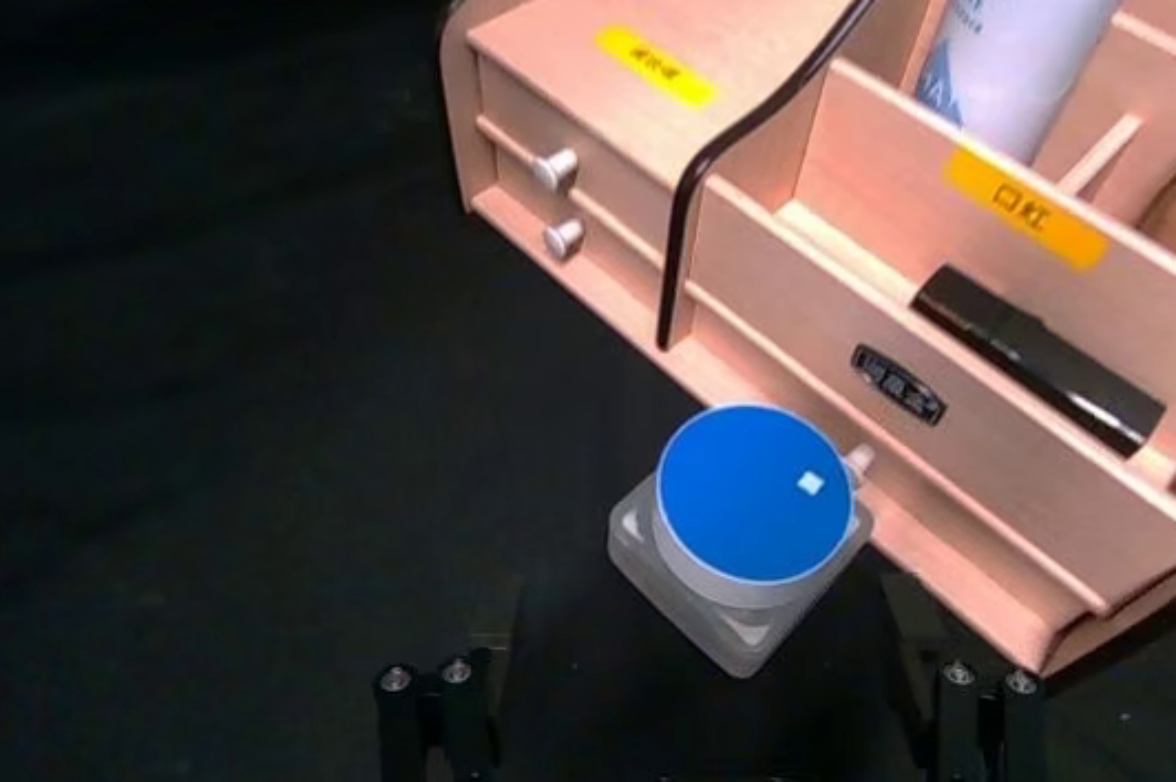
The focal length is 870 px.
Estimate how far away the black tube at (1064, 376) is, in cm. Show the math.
Physical span ≈ 7.6 cm
Opposite edges: (926, 283), (1150, 434)
Apparent span = √((1150 - 926)² + (434 - 283)²) = 270 px
Depth = focal length · physical span / apparent span = 870 · 7.6 / 270 = 24.5 cm
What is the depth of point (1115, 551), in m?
0.218
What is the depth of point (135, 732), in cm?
23.9
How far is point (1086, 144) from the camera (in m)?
0.288
